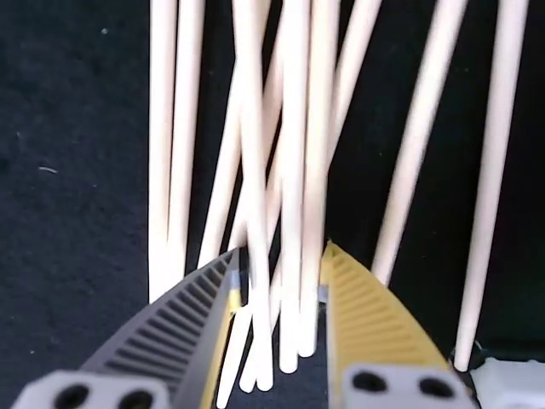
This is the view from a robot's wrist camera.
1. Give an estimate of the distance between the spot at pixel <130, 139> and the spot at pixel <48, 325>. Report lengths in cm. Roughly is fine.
7 cm
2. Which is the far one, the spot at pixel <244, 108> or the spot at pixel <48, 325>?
The spot at pixel <48, 325>
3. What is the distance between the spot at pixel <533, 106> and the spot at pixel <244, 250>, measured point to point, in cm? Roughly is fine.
9 cm
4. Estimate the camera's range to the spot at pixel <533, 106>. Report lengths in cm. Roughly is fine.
10 cm
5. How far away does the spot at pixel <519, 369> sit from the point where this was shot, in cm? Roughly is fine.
13 cm
